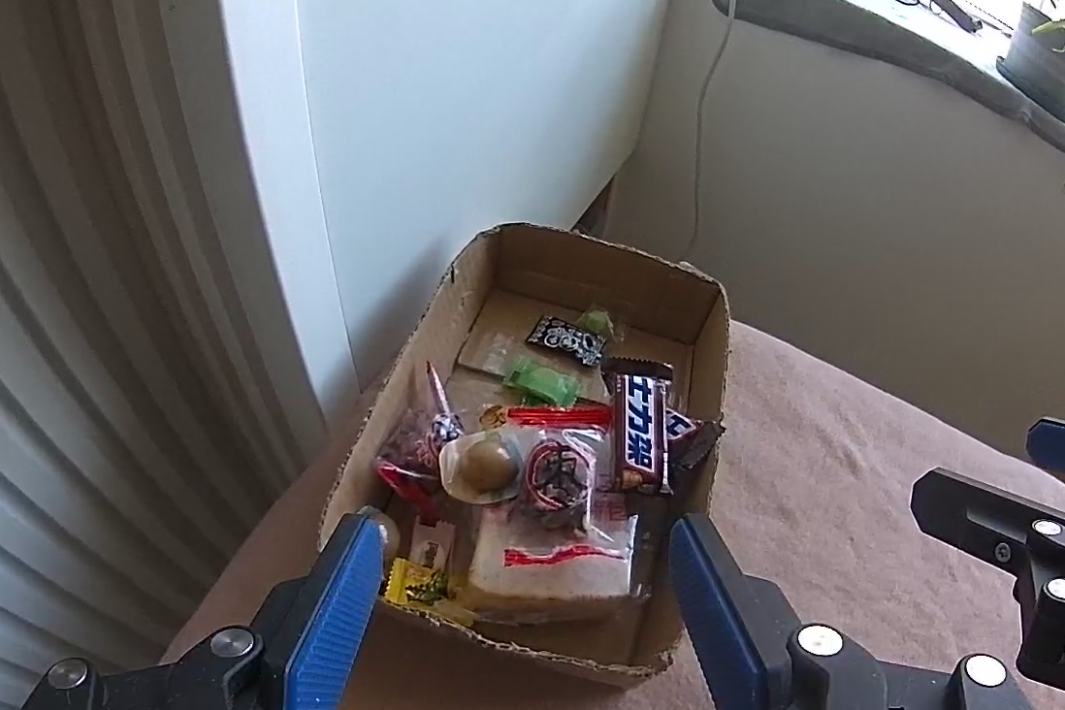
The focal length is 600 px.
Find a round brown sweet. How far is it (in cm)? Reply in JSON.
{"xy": [486, 464], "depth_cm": 29.1}
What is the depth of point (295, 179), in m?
0.22
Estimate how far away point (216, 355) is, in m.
0.35
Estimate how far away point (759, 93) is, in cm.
65.6
